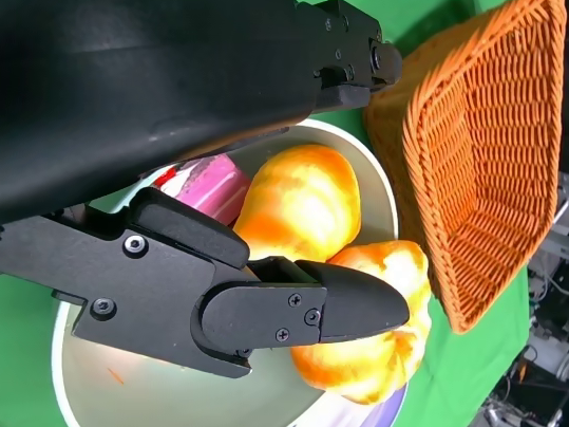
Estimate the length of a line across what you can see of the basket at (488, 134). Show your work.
True size ≈ 28.6 cm
Opposite edges: (453, 331), (467, 20)
Size in pixels = √((467 − 453)² + (331 − 20)²) = 311 px
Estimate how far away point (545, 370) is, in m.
2.642
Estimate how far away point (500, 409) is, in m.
3.140
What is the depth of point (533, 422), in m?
3.025
